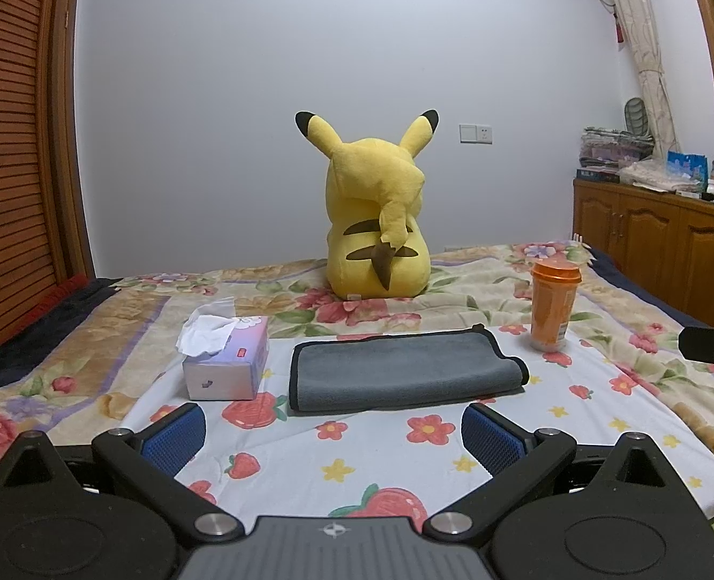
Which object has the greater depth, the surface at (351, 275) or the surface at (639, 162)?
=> Comparing the surface at (639, 162) and the surface at (351, 275), the more distant object is the surface at (639, 162).
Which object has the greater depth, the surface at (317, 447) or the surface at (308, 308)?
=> Comparing the surface at (308, 308) and the surface at (317, 447), the more distant object is the surface at (308, 308).
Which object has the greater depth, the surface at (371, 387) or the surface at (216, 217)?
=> Comparing the surface at (216, 217) and the surface at (371, 387), the more distant object is the surface at (216, 217).
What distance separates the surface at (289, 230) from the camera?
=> The depth of the surface at (289, 230) is 180.9 centimeters.
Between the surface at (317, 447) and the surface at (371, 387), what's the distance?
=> A straight line from the surface at (317, 447) to the surface at (371, 387) would be 10.5 centimeters long.
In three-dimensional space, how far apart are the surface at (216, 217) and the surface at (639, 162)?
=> The surface at (639, 162) lies at a distance from the surface at (216, 217) of about 200.1 centimeters.
